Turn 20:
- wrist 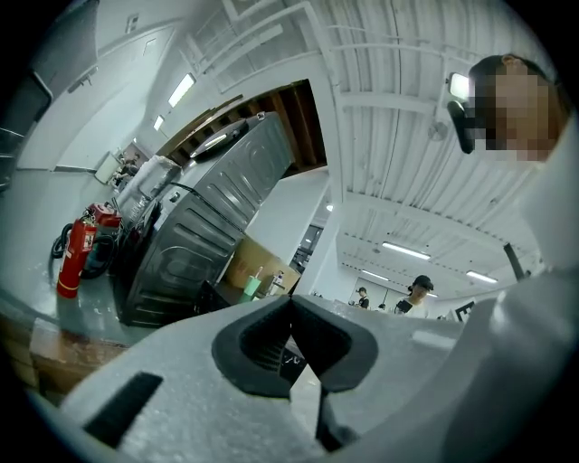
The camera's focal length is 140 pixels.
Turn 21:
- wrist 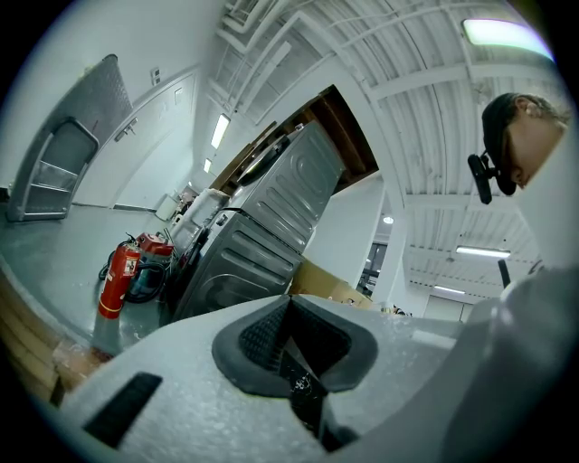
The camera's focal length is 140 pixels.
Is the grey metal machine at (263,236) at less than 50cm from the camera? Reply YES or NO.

NO.

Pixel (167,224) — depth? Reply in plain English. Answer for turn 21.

Pixel (167,224) has a depth from the camera of 378cm.

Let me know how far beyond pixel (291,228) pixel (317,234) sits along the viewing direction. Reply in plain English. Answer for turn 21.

Seen from the camera, pixel (317,234) lies further off than pixel (291,228) by about 121cm.

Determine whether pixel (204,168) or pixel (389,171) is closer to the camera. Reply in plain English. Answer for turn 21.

Depth-wise, of pixel (204,168) and pixel (389,171), the nearer is pixel (389,171).

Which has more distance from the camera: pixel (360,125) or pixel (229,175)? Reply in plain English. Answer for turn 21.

Checking pixel (229,175) against pixel (360,125), the farther from the camera turns out to be pixel (229,175).

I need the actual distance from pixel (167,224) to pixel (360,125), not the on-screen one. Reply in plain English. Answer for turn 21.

Pixel (167,224) and pixel (360,125) sit about 568cm from each other.

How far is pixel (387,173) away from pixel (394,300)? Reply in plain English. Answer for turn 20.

The vector from pixel (387,173) to pixel (394,300) has a length of 541cm.

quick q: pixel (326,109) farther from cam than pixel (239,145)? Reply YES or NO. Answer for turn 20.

YES.

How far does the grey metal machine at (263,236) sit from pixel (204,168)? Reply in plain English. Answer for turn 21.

Pixel (204,168) and the grey metal machine at (263,236) are 502cm apart.

